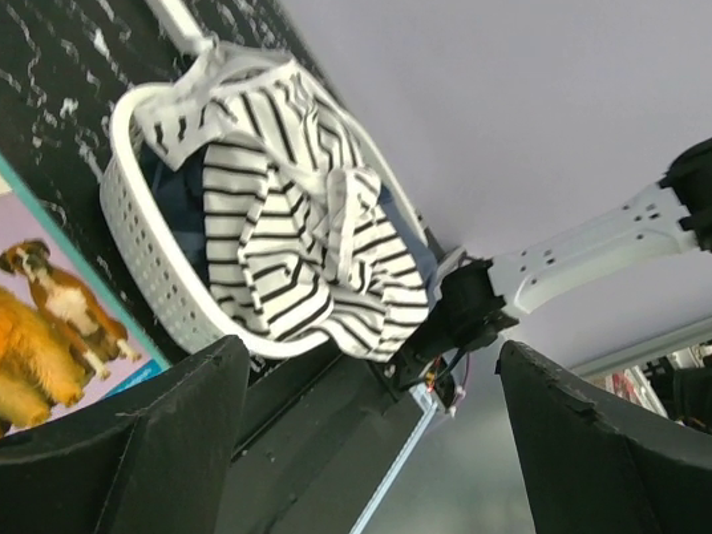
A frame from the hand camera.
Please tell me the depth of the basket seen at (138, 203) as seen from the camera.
Looks like 35cm.
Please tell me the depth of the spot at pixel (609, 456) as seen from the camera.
Looks like 8cm.
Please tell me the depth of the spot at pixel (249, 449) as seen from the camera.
Looks like 43cm.
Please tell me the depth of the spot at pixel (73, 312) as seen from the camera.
Looks like 37cm.
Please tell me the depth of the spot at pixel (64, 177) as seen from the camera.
Looks like 42cm.
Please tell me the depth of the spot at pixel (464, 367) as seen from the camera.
Looks like 73cm.
